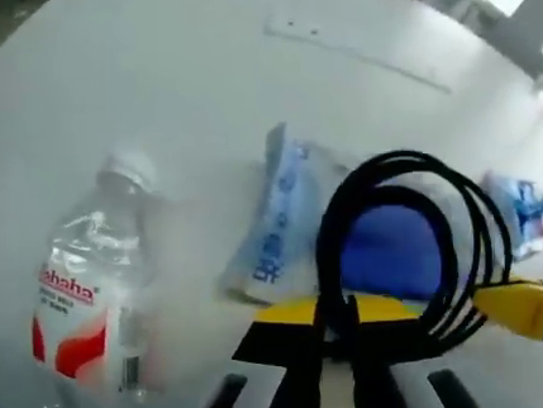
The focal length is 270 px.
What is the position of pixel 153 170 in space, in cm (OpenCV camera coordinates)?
(-8.2, -2.1, 17.1)

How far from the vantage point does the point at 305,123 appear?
21.6 centimetres

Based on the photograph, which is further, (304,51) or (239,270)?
(304,51)

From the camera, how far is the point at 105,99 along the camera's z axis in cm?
18.8

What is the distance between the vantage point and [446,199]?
190mm

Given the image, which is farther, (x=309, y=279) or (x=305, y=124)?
(x=305, y=124)

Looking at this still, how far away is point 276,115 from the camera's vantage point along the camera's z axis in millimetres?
214

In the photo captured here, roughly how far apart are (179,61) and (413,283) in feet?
0.896

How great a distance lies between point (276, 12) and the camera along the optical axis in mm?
307

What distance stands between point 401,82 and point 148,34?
1.034 feet

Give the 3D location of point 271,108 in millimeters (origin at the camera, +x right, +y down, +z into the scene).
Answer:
(-2, -79, 216)

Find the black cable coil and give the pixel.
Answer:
(415, 237)

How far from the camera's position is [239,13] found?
0.940 ft

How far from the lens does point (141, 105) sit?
0.631 feet

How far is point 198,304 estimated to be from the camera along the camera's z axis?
141mm

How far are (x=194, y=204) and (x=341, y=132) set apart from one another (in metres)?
0.136

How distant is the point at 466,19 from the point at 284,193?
3.019 meters

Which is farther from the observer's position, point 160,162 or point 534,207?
point 534,207
